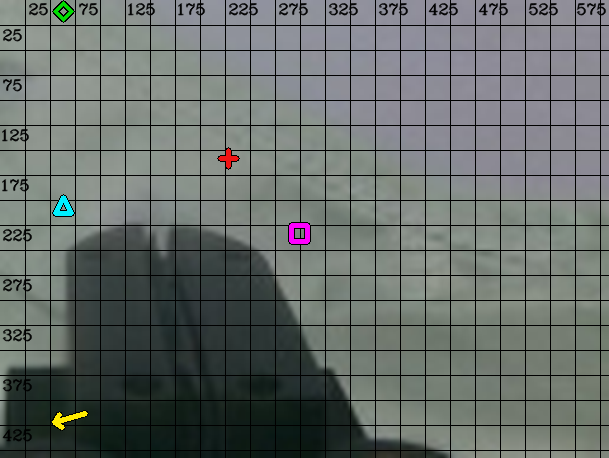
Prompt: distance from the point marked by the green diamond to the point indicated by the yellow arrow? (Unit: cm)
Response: 8.4 cm.

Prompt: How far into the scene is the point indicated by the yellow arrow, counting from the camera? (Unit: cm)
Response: 8.0 cm.

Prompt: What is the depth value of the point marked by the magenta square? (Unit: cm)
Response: 13.1 cm.

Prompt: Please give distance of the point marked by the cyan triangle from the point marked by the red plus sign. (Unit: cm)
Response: 2.3 cm.

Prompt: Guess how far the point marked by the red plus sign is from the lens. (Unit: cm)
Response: 13.6 cm.

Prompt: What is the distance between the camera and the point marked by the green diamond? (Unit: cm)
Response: 14.8 cm.

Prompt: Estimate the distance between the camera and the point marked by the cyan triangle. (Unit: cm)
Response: 13.0 cm.

